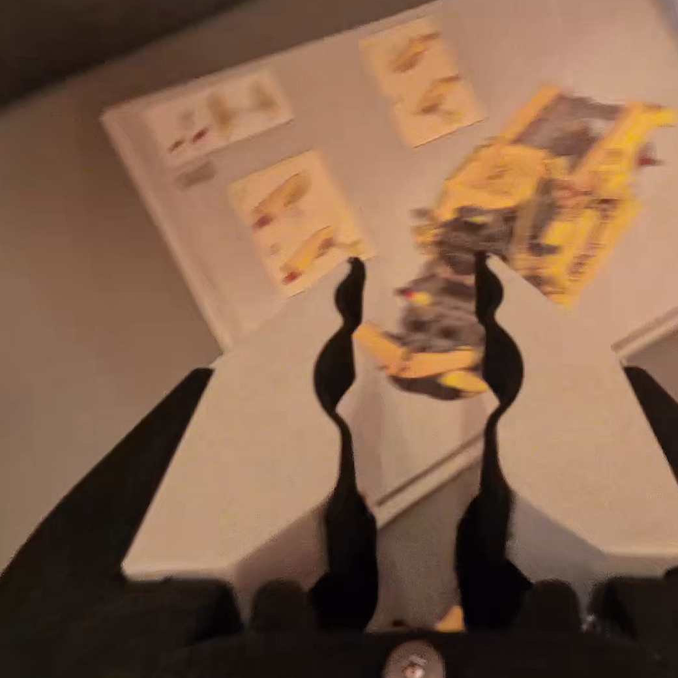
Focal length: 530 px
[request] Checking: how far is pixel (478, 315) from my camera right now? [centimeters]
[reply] Around 13.2 centimeters
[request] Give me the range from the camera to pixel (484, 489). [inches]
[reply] Around 3.1 inches
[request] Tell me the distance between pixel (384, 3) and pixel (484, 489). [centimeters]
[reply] Around 23.6 centimeters
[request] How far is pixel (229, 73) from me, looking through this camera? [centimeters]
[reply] Around 22.4 centimeters
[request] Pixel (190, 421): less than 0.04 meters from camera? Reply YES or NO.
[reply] NO
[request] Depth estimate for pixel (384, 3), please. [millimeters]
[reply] Around 234 millimeters
